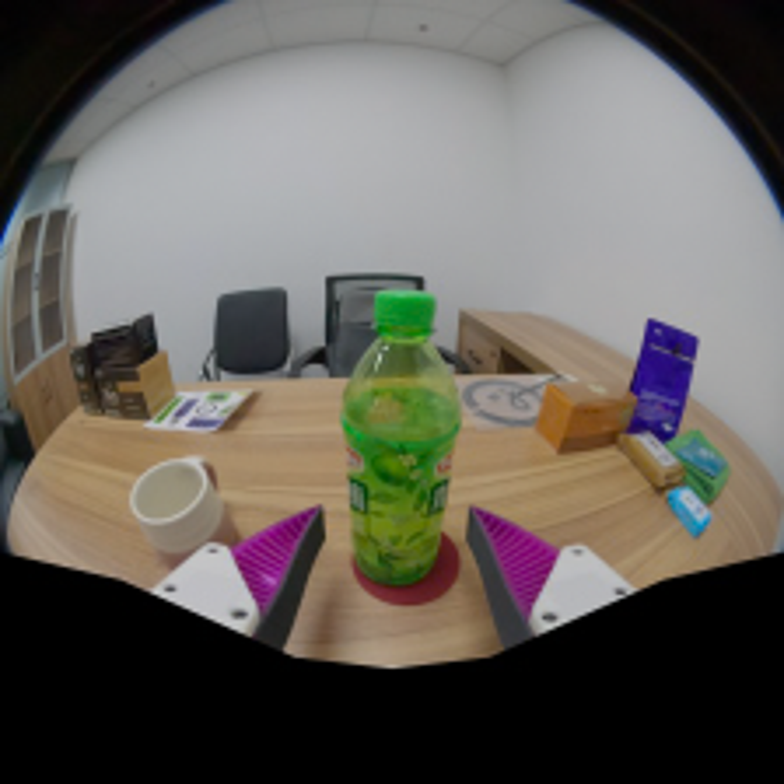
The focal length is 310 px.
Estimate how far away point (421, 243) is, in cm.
141.6
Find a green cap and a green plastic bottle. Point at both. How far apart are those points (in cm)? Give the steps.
Green cap: at (393, 306), depth ≈ 13.1 cm
Green plastic bottle: at (400, 400), depth ≈ 13.6 cm
Offset across the image ≈ 4.2 cm
Depth offset = 13.6 - 13.1 = 0.5 cm
Total distance = sqrt(offset across the image^2 + depth offset^2) = sqrt(4.2^2 + 0.5^2) = 4.2 cm
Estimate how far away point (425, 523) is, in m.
0.164
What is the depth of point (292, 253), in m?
1.358
